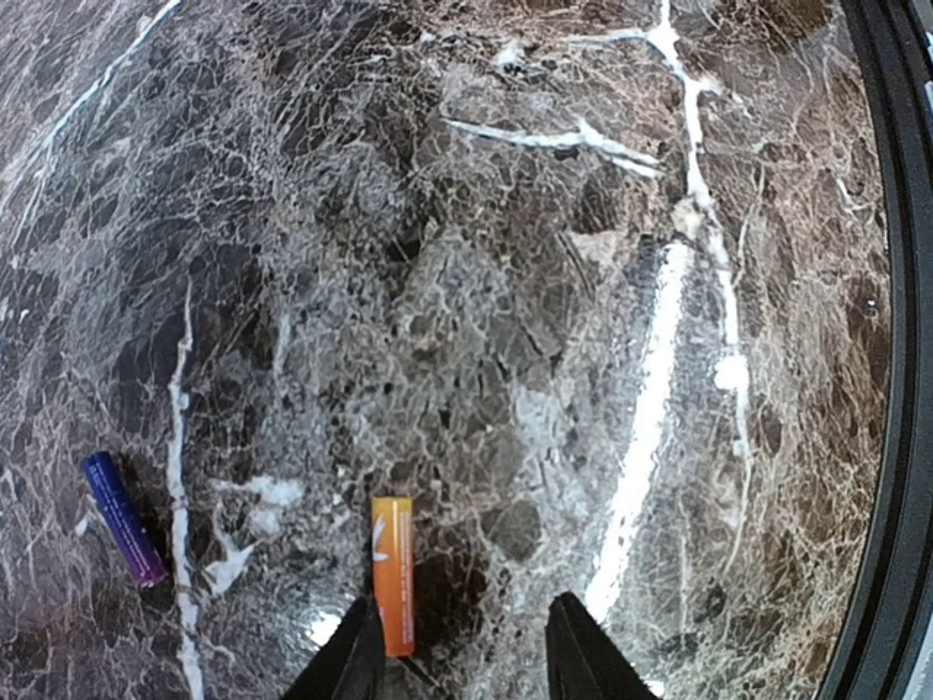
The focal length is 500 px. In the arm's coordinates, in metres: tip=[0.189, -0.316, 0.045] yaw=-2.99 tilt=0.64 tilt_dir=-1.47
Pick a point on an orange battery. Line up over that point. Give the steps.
Orange battery: pixel (394, 540)
Spot straight below the gripper: (461, 581)
Gap right in the image ≈ -0.017 m
Gap up in the image ≈ 0.013 m
Image right, in the arm's axes = (cos(yaw), sin(yaw)) = (cos(-2.99), sin(-2.99)) = (-0.989, -0.151)
Image up, in the arm's axes = (-sin(yaw), cos(yaw)) = (0.151, -0.989)
Move = gap right · image right + gap up · image up = -0.017 · (-0.989, -0.151) + 0.013 · (0.151, -0.989) = (0.019, -0.010) m
Goal = tip + move = (0.189, -0.316) + (0.019, -0.010) = (0.208, -0.326) m
Distance to move = √(0.019² + (-0.010)²) = 0.021 m
Lined up to begin with (within 0.02 m)? 0.021 ≥ 0.02, so no
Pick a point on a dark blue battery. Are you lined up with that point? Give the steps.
Dark blue battery: pixel (124, 524)
Spot straight below the gripper: (461, 581)
Gap right in the image ≈ -0.096 m
Gap up in the image ≈ 0.011 m
Image right, in the arm's axes = (cos(yaw), sin(yaw)) = (cos(-2.99), sin(-2.99)) = (-0.989, -0.151)
Image up, in the arm's axes = (-sin(yaw), cos(yaw)) = (0.151, -0.989)
Move = gap right · image right + gap up · image up = -0.096 · (-0.989, -0.151) + 0.011 · (0.151, -0.989) = (0.097, 0.004) m
Goal = tip + move = (0.189, -0.316) + (0.097, 0.004) = (0.286, -0.312) m
Distance to move = √(0.097² + 0.004²) = 0.097 m
Lined up (within 0.02 m)? 0.097 ≥ 0.02, so no
